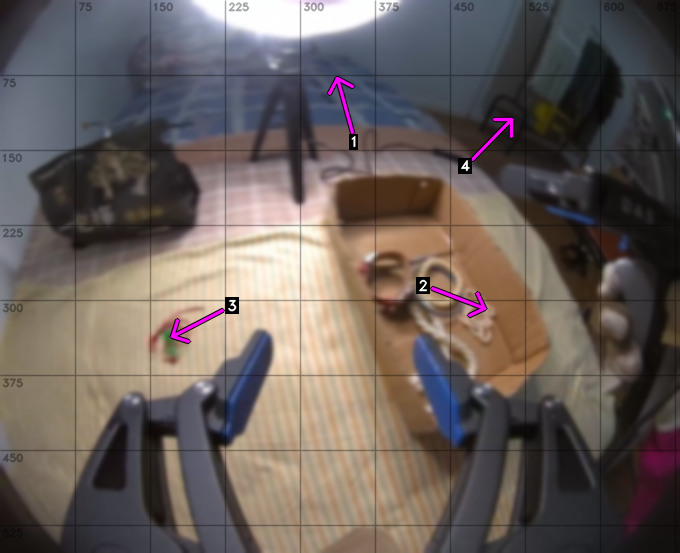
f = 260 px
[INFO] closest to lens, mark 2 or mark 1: Mark 2.
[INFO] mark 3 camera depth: 21 centimetres.
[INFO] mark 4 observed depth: 134 centimetres.
